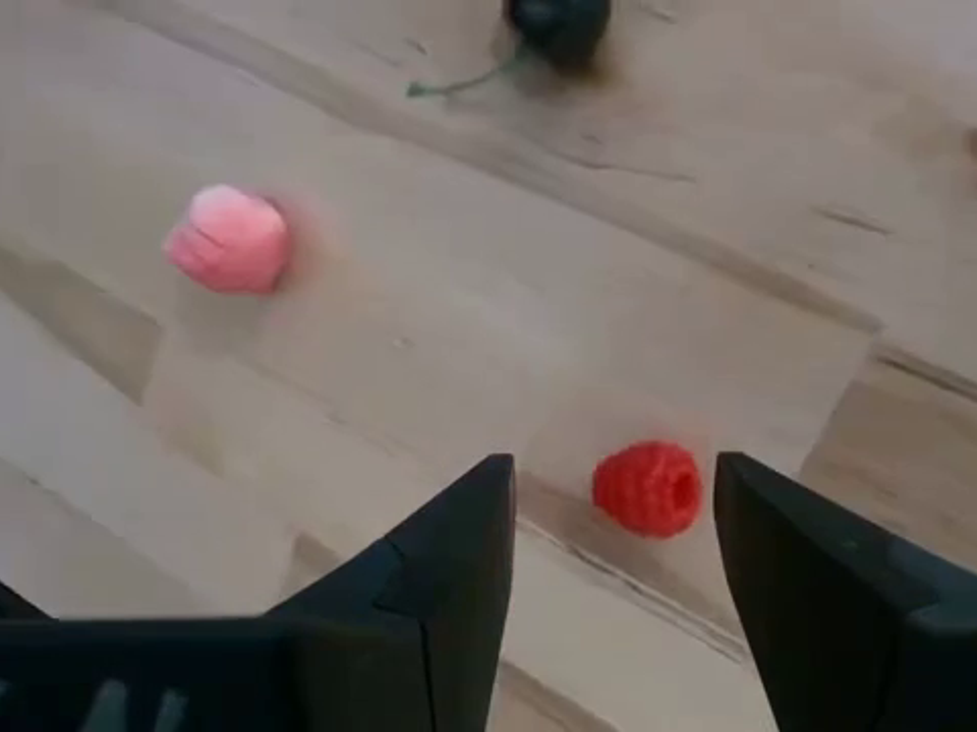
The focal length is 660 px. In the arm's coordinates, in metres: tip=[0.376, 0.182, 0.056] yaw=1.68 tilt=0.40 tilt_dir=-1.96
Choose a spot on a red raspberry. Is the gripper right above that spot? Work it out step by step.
Red raspberry: pixel (648, 489)
Where the gripper would land: (690, 403)
Gap right in the image ≈ -0.006 m
Gap up in the image ≈ -0.017 m
Image right, in the arm's axes = (cos(yaw), sin(yaw)) = (cos(1.68), sin(1.68)) = (-0.109, 0.994)
Image up, in the arm's axes = (-sin(yaw), cos(yaw)) = (-0.994, -0.109)
Move = gap right * image right + gap up * image up = -0.006 * (-0.109, 0.994) + (-0.017) * (-0.994, -0.109) = (0.018, -0.004) m
Goal = tip + move = (0.376, 0.182) + (0.018, -0.004) = (0.394, 0.178) m
Distance to move = sqrt(0.018^2 + (-0.004)^2) = 0.018 m
Lined up (within 0.02 m)? 0.018 < 0.02, so yes
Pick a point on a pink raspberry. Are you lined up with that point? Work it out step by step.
Pink raspberry: pixel (228, 240)
Where the gripper would land: (690, 403)
Gap right in the image ≈ -0.120 m
Gap up in the image ≈ 0.040 m
Image right, in the arm's axes = (cos(yaw), sin(yaw)) = (cos(1.68), sin(1.68)) = (-0.109, 0.994)
Image up, in the arm's axes = (-sin(yaw), cos(yaw)) = (-0.994, -0.109)
Move = gap right * image right + gap up * image up = -0.120 * (-0.109, 0.994) + 0.040 * (-0.994, -0.109) = (-0.027, -0.124) m
Goal = tip + move = (0.376, 0.182) + (-0.027, -0.124) = (0.349, 0.058) m
Distance to move = sqrt((-0.027)^2 + (-0.124)^2) = 0.127 m
Lined up (within 0.02 m)? 0.127 >= 0.02, so no
